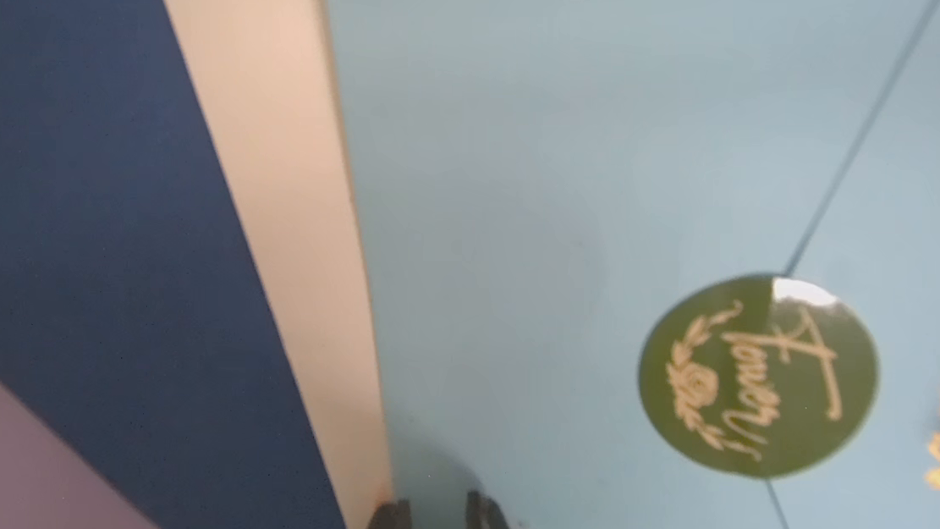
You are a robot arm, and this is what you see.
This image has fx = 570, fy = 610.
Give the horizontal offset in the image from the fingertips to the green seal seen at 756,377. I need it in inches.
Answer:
2.0 inches right, more or less.
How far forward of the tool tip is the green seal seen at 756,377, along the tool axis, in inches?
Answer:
Roughly 0.3 inches ahead of the tips.
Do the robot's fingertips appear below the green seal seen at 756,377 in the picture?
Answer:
Yes.
